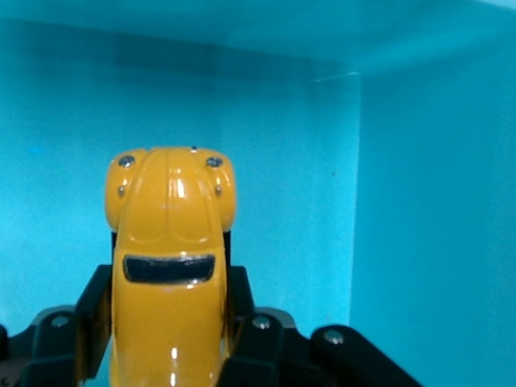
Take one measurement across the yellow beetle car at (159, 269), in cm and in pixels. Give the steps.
Real size ≈ 3.8 cm
Endpoints: (112, 269), (226, 269)
Size in the image = 226 - 112 = 114 px
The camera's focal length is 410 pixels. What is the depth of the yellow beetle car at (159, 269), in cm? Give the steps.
Depth = focal length · real size / size in the image = 410 · 3.8 / 114 = 13.7 cm
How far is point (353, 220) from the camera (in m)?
0.264
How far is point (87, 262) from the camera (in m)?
0.207
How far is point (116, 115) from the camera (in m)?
0.212
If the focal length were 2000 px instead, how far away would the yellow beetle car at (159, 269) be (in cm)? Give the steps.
Depth = focal length · real size / size in the image = 2000 · 3.8 / 114 = 66.7 cm
